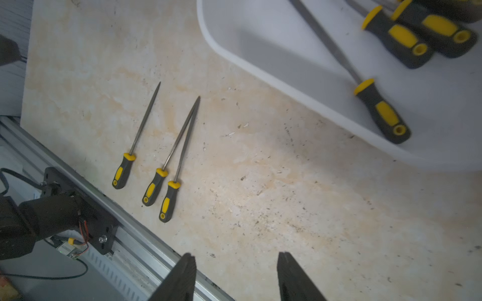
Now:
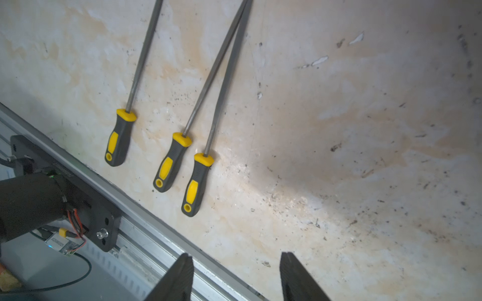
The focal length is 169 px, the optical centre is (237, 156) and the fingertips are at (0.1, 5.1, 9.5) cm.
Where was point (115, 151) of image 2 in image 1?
[119, 179]
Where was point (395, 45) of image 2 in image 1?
[261, 129]
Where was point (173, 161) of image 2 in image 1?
[155, 186]
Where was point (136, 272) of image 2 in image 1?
[124, 271]
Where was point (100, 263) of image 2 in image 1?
[96, 267]
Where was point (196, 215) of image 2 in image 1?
[169, 222]
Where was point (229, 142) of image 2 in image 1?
[189, 174]
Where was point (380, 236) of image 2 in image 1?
[271, 230]
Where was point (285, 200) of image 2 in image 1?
[220, 209]
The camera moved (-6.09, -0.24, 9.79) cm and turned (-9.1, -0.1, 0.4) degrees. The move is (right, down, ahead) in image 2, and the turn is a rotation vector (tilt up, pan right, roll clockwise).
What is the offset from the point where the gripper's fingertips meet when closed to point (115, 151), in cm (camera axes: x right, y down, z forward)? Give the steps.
In image 1: (119, 179)
Lens distortion: small
Corrected for the turn = (119, 179) rotated by (9.1, 0.1, -0.4) degrees = (121, 153)
Disparity in x = 121 - 115 = 6 px, too small to triangulate
Depth by eye ≈ 17.5 cm
Right of the camera = (x - centre x) · depth / focal length = (115 - 237) · 17.5 / 169 = -12.6 cm
Down from the camera = (y - centre y) · depth / focal length = (151 - 156) · 17.5 / 169 = -0.5 cm
From the fingertips = (right, down, depth) - fingertips = (-12.6, -0.5, 17.5) - (0.1, 5.1, 9.5) = (-12.7, -5.6, 8.0) cm
Between the fingers? no
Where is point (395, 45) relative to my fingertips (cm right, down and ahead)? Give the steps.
In image 1: (261, 129)
Lens distortion: small
Corrected for the turn = (261, 129) rotated by (9.1, 0.1, -0.4) degrees = (262, 100)
Disparity in x = 262 - 395 = -133 px
Pixels from centre = 262 - 237 = 25 px
Depth = (focal length · move right - pixels from centre · move ahead) / disparity = (169 · (-6.09) - 25 · 9.79) / (-133) = (-1029.21 - 244.75) / (-133) = -1273.96 / (-133) = 9.6 cm
Right of the camera ≈ 9.0 cm
Down from the camera ≈ -5.9 cm
From the fingertips = (right, down, depth) - fingertips = (9.0, -5.9, 9.6) - (0.1, 5.1, 9.5) = (8.9, -11.0, 0.1) cm
Between the fingers? no
